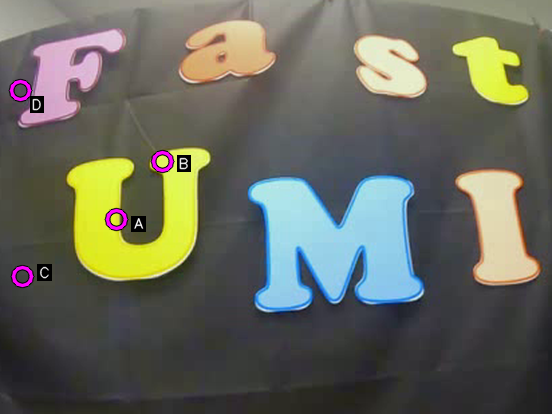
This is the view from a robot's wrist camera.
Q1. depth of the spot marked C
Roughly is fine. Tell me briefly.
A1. 0.84 metres or so.

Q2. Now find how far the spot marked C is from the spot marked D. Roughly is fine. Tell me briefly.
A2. I'd say 0.60 metres.

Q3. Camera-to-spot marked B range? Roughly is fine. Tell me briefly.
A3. Roughly 0.95 metres from the viewpoint.

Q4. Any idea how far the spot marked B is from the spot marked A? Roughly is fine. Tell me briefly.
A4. ~0.17 metres

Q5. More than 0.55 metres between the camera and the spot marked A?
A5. Yes

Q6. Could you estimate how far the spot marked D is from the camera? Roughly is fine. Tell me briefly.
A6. Estimated at 1.03 metres.

